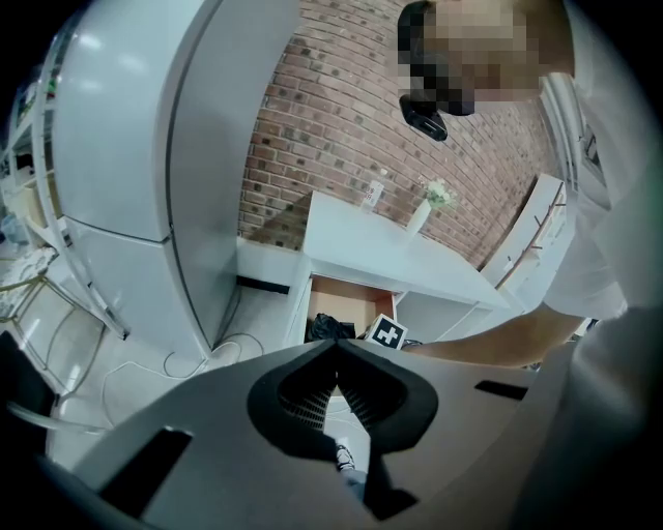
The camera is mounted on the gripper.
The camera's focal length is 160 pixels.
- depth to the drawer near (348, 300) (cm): 54
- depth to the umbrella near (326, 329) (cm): 35
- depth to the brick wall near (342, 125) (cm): 58
